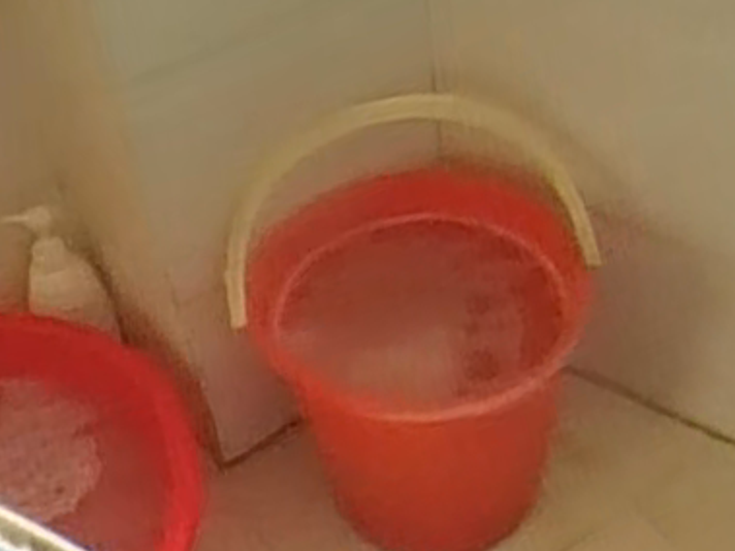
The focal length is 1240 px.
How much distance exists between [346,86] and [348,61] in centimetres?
2.2

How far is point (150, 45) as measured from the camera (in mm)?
1086

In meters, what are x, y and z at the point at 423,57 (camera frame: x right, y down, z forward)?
(0.050, -0.193, 1.090)

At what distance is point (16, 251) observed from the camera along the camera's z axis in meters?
1.242

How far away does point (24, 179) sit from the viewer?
120.5 centimetres

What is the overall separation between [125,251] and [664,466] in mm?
570

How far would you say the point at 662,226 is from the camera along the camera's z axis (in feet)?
3.924

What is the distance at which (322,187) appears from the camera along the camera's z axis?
1.151 meters

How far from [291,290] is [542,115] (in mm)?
284

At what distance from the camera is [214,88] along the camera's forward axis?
1.064m

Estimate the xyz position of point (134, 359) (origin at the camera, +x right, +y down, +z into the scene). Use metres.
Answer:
(-0.229, 0.083, 1.229)

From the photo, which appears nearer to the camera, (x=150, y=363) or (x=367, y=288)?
(x=367, y=288)

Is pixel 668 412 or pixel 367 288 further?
pixel 668 412

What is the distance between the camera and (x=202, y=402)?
1.223 m

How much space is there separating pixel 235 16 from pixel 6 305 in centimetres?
41.0

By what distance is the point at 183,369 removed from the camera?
121.8 centimetres

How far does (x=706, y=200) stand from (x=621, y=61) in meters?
0.165

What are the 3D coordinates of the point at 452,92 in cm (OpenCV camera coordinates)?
(7.8, -16.7, 112.4)

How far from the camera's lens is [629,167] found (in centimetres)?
117.2

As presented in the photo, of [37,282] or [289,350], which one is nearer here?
[289,350]

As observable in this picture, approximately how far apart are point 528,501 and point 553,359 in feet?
0.774
